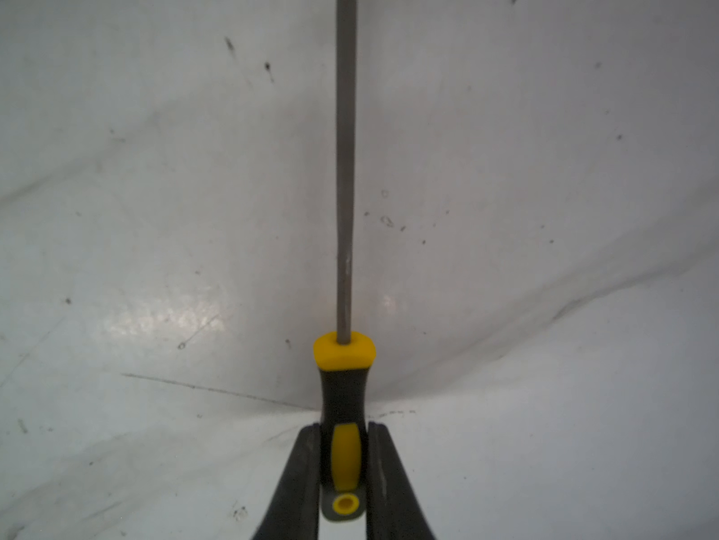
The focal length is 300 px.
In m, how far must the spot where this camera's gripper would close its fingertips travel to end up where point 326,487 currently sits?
0.013

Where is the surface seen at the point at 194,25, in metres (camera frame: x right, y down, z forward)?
(-0.035, -0.049, 0.063)

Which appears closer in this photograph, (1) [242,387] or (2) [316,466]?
(2) [316,466]

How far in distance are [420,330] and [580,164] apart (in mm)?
64

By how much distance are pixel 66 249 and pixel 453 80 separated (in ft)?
0.344

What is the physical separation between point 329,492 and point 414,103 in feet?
0.330

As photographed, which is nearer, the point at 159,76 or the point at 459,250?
the point at 159,76

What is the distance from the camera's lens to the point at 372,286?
0.299 feet

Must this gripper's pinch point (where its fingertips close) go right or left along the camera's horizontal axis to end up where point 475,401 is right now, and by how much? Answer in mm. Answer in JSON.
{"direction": "right", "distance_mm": 47}

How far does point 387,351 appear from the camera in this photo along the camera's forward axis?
0.100 meters

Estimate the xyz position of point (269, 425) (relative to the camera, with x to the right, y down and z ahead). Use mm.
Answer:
(-31, 50, 103)

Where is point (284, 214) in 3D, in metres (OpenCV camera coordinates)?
(-0.020, -0.014, 0.079)

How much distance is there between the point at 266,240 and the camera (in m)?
0.081

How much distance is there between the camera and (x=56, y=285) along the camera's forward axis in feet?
0.247

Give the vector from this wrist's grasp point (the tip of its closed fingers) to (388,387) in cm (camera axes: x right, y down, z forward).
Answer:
(1.4, -1.3, 1.1)

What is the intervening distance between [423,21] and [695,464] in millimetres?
212

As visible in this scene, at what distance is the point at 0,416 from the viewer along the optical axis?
3.34 inches

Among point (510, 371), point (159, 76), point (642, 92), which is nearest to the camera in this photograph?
point (159, 76)

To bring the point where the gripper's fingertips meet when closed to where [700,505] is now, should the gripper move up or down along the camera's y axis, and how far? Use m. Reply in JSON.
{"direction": "down", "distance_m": 0.060}

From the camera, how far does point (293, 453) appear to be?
0.255 feet

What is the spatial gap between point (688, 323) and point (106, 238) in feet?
0.628

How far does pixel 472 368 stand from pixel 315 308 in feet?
0.197

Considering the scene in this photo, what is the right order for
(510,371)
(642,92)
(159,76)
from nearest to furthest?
(159,76), (642,92), (510,371)

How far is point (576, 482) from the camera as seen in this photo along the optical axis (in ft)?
0.457

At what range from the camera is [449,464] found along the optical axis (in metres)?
0.124

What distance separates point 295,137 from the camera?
7.4cm

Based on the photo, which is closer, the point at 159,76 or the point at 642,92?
the point at 159,76
